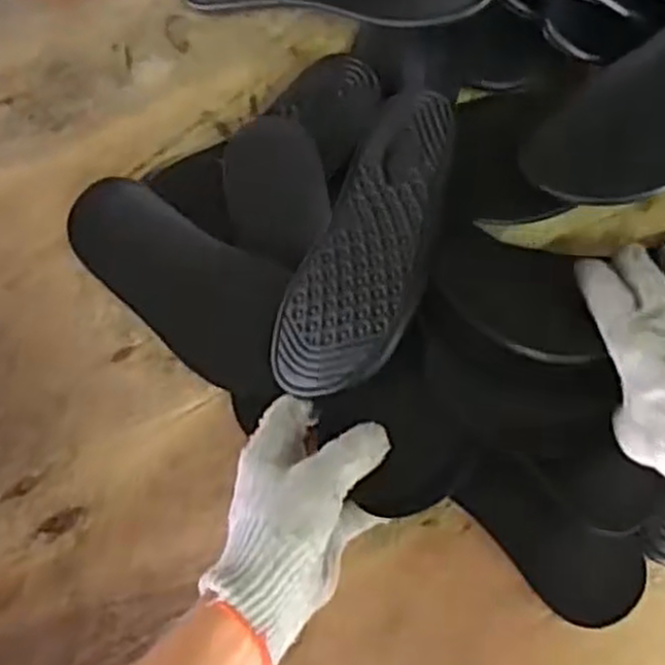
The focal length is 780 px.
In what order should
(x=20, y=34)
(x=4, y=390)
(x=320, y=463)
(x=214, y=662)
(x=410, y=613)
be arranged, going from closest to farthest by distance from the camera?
(x=214, y=662)
(x=320, y=463)
(x=410, y=613)
(x=4, y=390)
(x=20, y=34)

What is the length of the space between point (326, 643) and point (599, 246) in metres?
0.317

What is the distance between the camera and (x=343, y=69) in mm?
539

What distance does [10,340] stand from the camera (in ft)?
1.803

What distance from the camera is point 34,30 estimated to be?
0.599m

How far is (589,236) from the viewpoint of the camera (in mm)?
547

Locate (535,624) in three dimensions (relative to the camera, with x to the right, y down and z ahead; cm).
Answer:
(12.2, 17.2, 47.9)

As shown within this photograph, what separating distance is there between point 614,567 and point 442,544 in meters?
0.103

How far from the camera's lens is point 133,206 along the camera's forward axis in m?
0.538

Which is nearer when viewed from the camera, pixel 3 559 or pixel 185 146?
pixel 3 559

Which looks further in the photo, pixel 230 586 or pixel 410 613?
pixel 410 613

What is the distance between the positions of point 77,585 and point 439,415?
248 mm

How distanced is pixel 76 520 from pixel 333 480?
0.190 metres

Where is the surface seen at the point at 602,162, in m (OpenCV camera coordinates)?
(0.175, -0.111, 0.484)

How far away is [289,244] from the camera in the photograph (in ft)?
1.694

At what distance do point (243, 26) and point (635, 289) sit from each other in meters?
0.364

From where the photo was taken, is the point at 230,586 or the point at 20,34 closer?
the point at 230,586

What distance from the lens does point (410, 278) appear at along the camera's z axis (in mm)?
460

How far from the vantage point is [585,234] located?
0.547 meters

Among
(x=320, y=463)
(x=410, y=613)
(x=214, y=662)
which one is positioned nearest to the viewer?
(x=214, y=662)

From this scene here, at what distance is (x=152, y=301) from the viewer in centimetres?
53.9

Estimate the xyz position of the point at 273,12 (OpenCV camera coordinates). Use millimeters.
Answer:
(-47, -258, 602)

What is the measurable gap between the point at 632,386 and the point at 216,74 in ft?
1.251
